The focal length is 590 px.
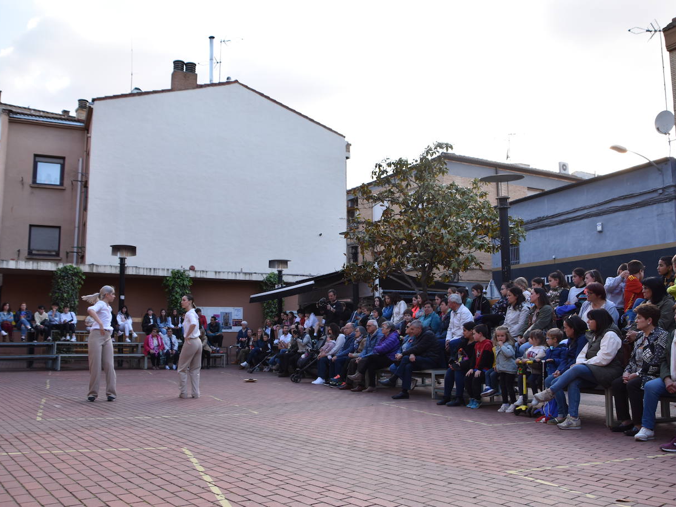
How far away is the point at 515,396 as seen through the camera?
10545 millimetres

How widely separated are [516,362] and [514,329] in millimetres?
1240

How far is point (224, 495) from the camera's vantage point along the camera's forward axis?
4771 millimetres

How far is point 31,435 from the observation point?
7105 millimetres

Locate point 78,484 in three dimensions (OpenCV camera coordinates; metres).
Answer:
(-2.19, 1.95, 4.99)

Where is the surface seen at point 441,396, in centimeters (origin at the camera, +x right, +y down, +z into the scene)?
(214, 295, 1235)

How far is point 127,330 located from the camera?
65.1 ft

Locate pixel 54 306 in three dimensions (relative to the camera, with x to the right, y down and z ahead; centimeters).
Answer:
(-987, 184, 2054)

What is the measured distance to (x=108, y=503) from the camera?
14.8 ft

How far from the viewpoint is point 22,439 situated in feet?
22.5

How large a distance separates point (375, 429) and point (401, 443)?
1035 mm

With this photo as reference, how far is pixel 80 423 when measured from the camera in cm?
808

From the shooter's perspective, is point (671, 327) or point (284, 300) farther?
point (284, 300)

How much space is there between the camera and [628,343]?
845 centimetres

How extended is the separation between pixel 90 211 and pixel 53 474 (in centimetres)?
2382

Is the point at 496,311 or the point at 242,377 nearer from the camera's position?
the point at 496,311

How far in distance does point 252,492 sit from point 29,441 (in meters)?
3.39

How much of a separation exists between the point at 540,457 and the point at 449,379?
4.61 meters

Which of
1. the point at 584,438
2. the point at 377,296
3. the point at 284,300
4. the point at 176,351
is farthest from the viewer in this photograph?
the point at 284,300

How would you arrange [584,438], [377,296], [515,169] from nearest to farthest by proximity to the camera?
[584,438] < [377,296] < [515,169]

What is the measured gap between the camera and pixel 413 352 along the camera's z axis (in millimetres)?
12128

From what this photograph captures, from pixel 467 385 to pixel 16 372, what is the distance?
1310 cm

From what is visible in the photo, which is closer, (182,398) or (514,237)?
(182,398)
